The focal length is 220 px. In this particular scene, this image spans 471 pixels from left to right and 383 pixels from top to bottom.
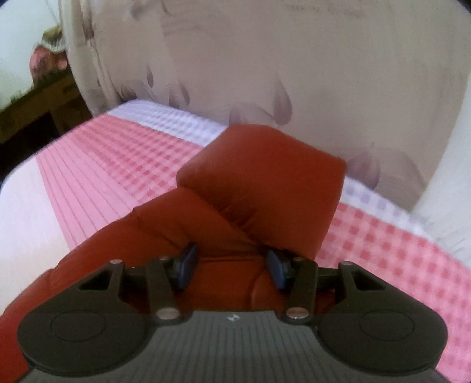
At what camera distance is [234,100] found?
373mm

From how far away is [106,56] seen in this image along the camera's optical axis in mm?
550

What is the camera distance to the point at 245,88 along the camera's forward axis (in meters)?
0.336

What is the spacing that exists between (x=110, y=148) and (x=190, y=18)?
12.92 inches

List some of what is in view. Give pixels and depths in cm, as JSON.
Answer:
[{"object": "flowered curtain", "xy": [265, 65], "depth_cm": 27.4}]

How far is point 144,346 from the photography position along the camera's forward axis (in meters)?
0.042

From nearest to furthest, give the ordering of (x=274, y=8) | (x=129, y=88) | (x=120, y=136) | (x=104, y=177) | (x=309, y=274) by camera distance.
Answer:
1. (x=309, y=274)
2. (x=274, y=8)
3. (x=104, y=177)
4. (x=120, y=136)
5. (x=129, y=88)

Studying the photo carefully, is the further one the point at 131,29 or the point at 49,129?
the point at 49,129

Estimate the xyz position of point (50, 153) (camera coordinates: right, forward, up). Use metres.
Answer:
(-0.550, 0.483, 0.128)

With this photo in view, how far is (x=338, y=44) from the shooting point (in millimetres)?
182

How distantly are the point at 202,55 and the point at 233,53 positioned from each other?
2.86 inches

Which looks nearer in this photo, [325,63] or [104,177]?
[325,63]

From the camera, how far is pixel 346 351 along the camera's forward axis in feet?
0.126

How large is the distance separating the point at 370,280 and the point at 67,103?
1293mm

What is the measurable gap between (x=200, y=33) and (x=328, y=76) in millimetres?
220

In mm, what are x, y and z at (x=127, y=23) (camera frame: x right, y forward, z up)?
(-299, 422, 483)

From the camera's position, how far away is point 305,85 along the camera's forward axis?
260mm

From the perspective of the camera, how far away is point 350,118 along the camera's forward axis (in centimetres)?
24.7
